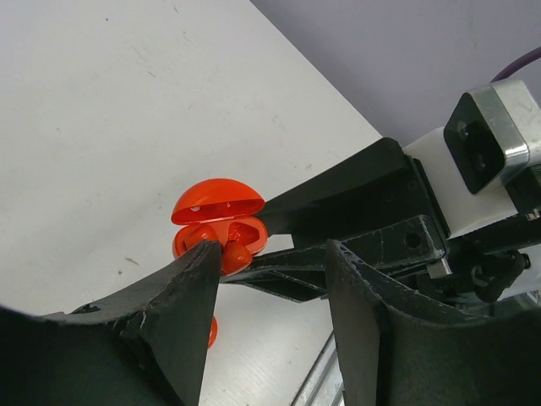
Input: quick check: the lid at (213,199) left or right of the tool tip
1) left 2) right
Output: 1
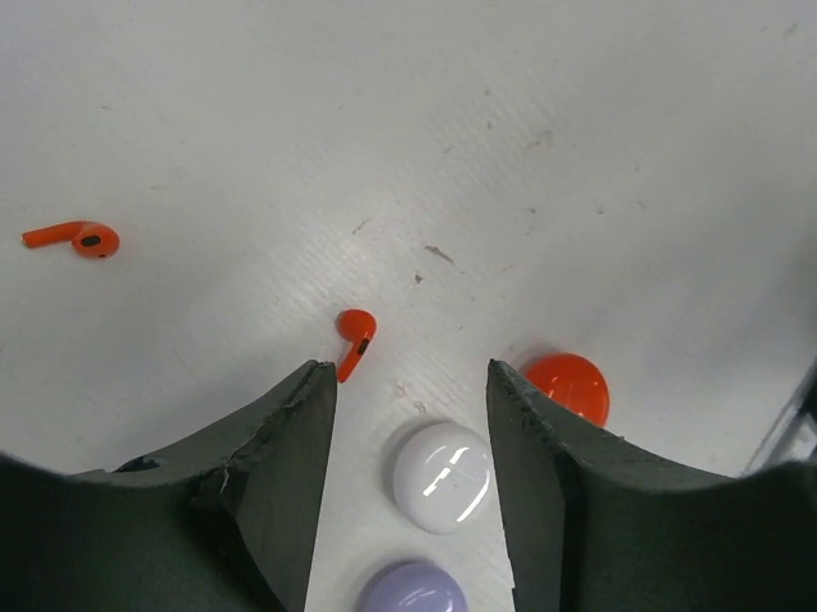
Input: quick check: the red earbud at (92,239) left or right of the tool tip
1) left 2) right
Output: 1
